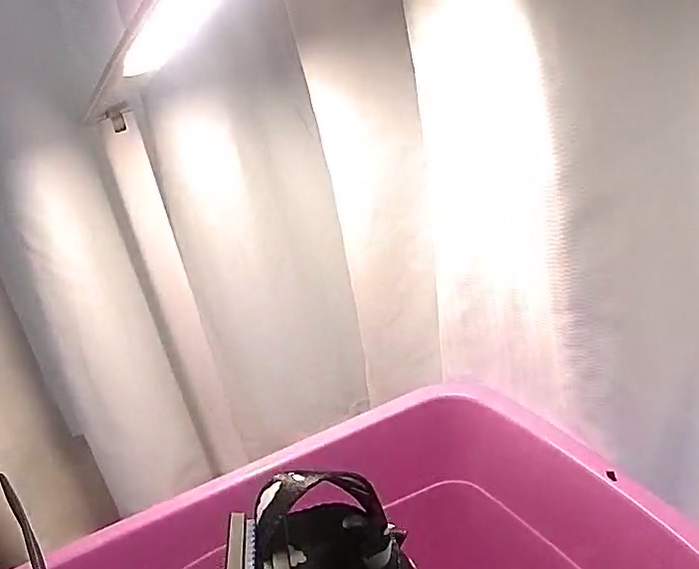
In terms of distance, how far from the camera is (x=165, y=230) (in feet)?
1.53

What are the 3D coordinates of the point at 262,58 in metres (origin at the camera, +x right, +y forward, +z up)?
(-0.056, 0.412, 0.162)

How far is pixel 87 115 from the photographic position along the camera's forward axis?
1.376ft

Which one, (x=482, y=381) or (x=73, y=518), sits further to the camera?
(x=73, y=518)

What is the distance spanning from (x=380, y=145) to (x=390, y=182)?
2.9 cm

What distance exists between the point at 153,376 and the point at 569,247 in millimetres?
374

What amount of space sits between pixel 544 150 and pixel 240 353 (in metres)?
0.35

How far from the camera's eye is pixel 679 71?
204 mm

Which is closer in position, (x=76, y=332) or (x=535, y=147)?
(x=535, y=147)

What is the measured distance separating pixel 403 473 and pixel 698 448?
0.19 meters

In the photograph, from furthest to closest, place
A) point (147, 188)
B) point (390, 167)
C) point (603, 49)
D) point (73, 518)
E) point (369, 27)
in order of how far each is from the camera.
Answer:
point (73, 518), point (147, 188), point (390, 167), point (369, 27), point (603, 49)

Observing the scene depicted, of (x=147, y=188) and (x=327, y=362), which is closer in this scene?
(x=147, y=188)

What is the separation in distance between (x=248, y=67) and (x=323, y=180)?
0.354 feet

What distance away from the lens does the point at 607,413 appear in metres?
0.28

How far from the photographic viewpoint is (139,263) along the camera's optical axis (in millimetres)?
479

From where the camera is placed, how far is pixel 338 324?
45.2 cm

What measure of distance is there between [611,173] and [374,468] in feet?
0.75

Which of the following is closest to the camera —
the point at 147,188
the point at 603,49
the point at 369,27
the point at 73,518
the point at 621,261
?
the point at 603,49

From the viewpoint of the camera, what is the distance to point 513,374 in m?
0.31

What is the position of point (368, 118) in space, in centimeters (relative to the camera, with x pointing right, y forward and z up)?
(1.4, 36.8, 10.2)

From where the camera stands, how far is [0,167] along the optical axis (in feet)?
1.35

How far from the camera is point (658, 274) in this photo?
0.26 metres

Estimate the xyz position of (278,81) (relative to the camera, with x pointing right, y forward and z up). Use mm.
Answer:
(-45, 412, 144)
